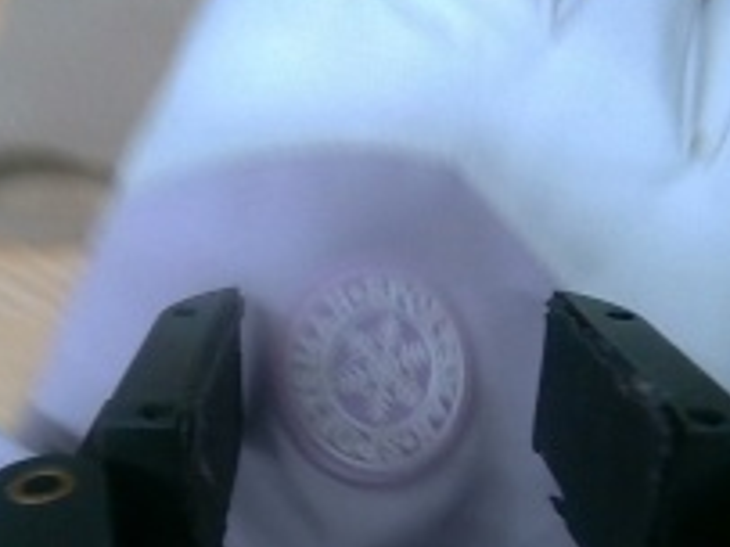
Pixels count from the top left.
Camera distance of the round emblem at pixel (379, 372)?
10.2 cm

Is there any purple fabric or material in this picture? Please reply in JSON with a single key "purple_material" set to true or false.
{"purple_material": true}

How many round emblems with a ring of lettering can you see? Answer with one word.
One

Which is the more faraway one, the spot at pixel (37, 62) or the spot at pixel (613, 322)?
The spot at pixel (37, 62)

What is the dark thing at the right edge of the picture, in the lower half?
a black gripper finger

